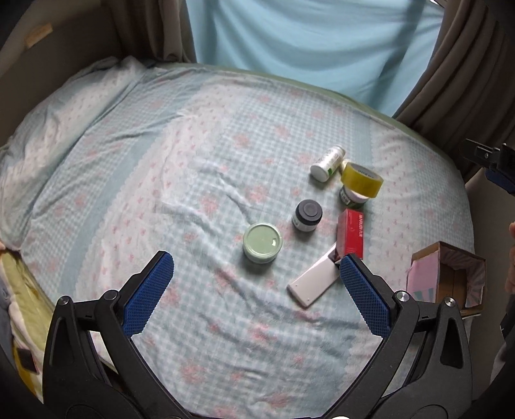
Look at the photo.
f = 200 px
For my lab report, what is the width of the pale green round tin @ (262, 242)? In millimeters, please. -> about 69 millimeters
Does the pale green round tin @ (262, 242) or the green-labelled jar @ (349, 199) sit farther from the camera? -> the green-labelled jar
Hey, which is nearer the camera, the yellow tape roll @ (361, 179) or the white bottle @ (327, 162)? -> the yellow tape roll
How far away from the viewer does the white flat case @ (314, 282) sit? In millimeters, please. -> about 335 millimeters
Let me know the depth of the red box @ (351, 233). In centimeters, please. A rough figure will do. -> about 34 centimeters
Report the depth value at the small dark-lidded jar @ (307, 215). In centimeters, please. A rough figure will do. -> about 37 centimeters
